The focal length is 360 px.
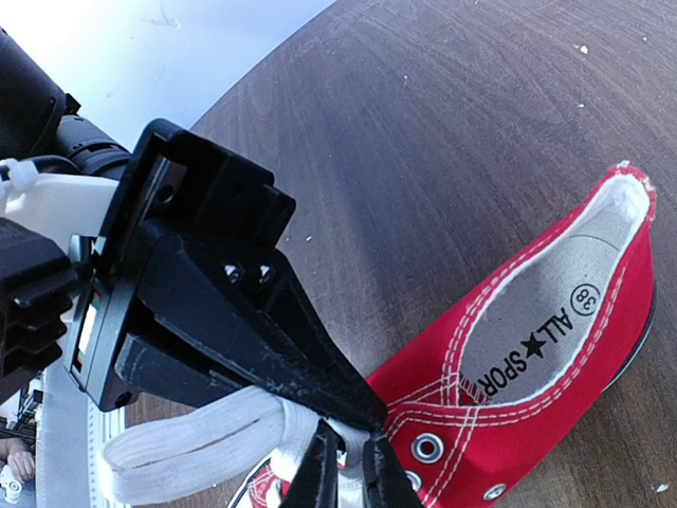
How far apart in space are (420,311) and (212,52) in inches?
20.52

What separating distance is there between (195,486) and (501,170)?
19.8 centimetres

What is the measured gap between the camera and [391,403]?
11.1 cm

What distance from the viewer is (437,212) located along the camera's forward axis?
0.658 ft

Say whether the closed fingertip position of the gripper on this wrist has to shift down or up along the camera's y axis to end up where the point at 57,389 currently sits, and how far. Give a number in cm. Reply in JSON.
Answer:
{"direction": "down", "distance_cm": 21.3}

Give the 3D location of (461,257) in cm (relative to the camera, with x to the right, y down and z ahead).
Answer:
(6.1, 0.3, 18.1)

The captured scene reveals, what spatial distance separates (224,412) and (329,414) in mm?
29

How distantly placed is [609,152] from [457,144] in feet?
0.309

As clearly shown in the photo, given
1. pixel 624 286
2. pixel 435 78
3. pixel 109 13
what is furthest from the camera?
pixel 109 13

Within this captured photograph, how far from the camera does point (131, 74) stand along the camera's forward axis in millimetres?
477

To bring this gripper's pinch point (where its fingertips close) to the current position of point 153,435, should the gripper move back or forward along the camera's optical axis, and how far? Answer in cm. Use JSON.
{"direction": "back", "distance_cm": 2.9}

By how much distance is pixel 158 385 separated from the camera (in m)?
0.091

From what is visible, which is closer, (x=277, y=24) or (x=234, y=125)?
(x=234, y=125)

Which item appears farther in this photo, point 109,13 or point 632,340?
point 109,13

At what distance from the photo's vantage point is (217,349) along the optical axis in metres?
0.088

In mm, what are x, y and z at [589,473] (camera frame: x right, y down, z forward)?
(101, 91, 103)

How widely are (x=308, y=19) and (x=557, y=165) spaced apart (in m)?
0.459

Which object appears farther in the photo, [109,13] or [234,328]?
[109,13]

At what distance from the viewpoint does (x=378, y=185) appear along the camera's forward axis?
235 millimetres

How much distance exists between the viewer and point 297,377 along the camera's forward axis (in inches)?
3.54

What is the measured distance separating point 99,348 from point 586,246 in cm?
18.0

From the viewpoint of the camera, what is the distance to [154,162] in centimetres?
9.5

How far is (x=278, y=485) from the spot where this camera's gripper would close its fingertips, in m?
0.072

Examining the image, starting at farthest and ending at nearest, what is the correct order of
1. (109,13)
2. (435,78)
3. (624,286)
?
(109,13), (435,78), (624,286)

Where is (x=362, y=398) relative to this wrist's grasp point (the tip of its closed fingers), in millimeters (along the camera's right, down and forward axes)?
(4, -12, 7)

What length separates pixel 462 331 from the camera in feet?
0.345

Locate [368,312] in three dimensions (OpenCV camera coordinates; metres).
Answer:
(0.014, 0.034, 0.200)
